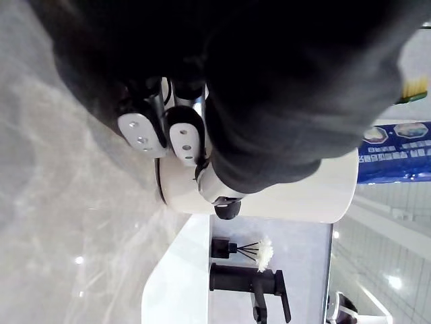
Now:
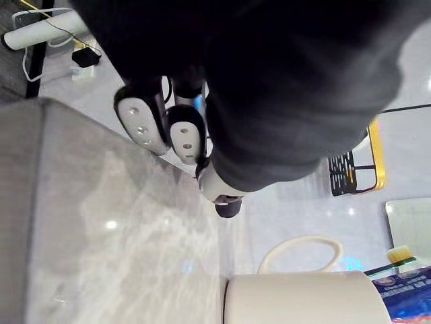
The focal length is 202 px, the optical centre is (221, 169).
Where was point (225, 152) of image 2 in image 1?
on the gripper
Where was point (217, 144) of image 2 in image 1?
on the gripper
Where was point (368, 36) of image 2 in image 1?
on the gripper
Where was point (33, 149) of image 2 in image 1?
out of view
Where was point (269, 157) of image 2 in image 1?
on the gripper
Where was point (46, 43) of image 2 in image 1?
out of view
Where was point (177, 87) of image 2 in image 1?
on the gripper
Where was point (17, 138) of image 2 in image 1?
out of view
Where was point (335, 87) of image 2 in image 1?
on the gripper
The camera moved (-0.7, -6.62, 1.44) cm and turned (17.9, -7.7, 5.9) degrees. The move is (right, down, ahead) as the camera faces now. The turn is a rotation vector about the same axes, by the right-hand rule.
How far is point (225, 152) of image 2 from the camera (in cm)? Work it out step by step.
In image 1: it moves with the camera, so can't triangulate
Depth by eye ≈ 7.1 cm
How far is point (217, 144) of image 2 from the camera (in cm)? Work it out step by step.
In image 1: it moves with the camera, so can't triangulate
Depth by eye ≈ 7.1 cm
